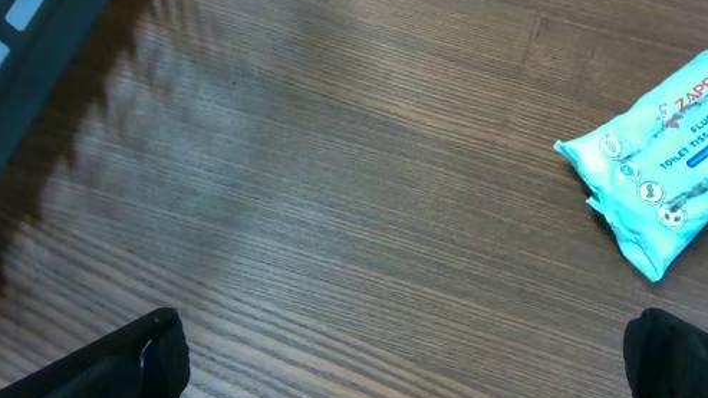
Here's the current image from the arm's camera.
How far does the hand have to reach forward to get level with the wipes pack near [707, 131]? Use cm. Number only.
15.6
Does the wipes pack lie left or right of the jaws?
right
